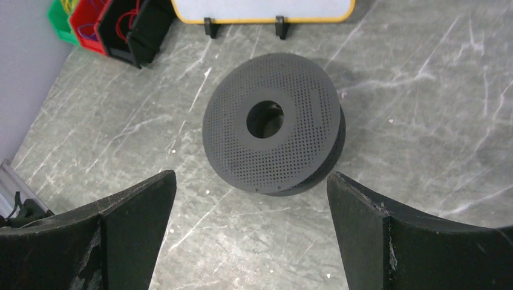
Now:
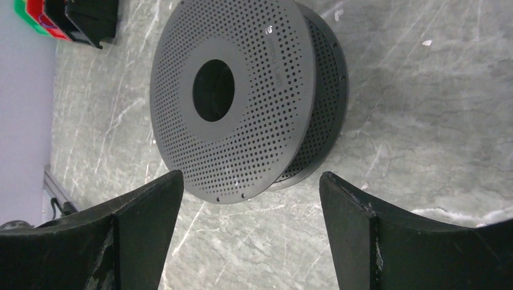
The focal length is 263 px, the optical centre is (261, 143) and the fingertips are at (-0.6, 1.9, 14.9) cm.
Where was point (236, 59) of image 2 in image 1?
[288, 104]
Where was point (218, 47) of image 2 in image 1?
[275, 94]
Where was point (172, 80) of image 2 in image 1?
[230, 106]
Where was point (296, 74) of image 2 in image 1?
[328, 119]
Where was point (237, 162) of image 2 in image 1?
[275, 166]
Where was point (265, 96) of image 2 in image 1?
[306, 128]
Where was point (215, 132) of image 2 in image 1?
[263, 145]
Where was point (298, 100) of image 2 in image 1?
[328, 134]
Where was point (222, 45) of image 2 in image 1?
[278, 93]
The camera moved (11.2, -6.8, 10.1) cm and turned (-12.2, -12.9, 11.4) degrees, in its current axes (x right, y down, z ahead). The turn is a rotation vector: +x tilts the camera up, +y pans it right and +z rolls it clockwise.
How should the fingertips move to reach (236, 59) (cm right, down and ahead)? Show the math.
In image 1: (288, 104)
Lens distortion: small
With the camera's turn undone = (288, 104) rotated by (12.2, 12.9, -11.4) degrees = (338, 29)
Parallax in x = 338 - 236 = 102 px
Pixels from centre = 338 - 261 = 77 px
Depth = (focal length * move right - pixels from centre * move ahead) / parallax = (263 * 11.2 - 77 * 10.1) / 102 = (2945.6 - 777.7) / 102 = 2167.9 / 102 = 21.3 cm
Right of the camera = (x - centre x) * depth / focal length = (236 - 261) * 21.3 / 263 = -2.0 cm
Down from the camera = (y - centre y) * depth / focal length = (59 - 143) * 21.3 / 263 = -6.8 cm
From the fingertips = (right, down, depth) - fingertips = (-2.0, -6.8, 21.3) - (-0.6, 1.9, 14.9) = (-1.4, -8.7, 6.4) cm
Between the fingers? no
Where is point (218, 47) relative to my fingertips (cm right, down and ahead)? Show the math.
In image 1: (275, 94)
Lens distortion: small
With the camera's turn undone = (275, 94) rotated by (12.2, 12.9, -11.4) degrees = (322, 22)
Parallax in x = 322 - 218 = 104 px
Pixels from centre = 322 - 261 = 61 px
Depth = (focal length * move right - pixels from centre * move ahead) / parallax = (263 * 11.2 - 61 * 10.1) / 104 = (2945.6 - 616.1) / 104 = 2329.5 / 104 = 22.4 cm
Right of the camera = (x - centre x) * depth / focal length = (218 - 261) * 22.4 / 263 = -3.7 cm
Down from the camera = (y - centre y) * depth / focal length = (47 - 143) * 22.4 / 263 = -8.2 cm
From the fingertips = (right, down, depth) - fingertips = (-3.7, -8.2, 22.4) - (-0.6, 1.9, 14.9) = (-3.1, -10.1, 7.5) cm
Between the fingers? no
